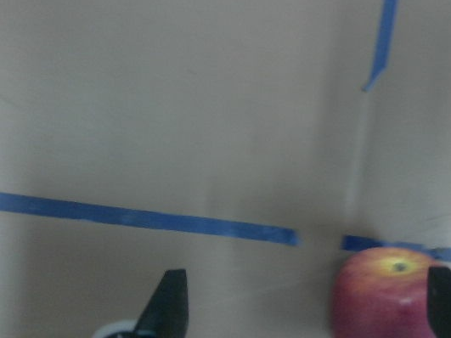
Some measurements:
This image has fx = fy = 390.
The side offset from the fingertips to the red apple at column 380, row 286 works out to 46 mm right.
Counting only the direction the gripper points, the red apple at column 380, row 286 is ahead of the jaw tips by 56 mm.
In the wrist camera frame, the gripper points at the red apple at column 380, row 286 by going down.
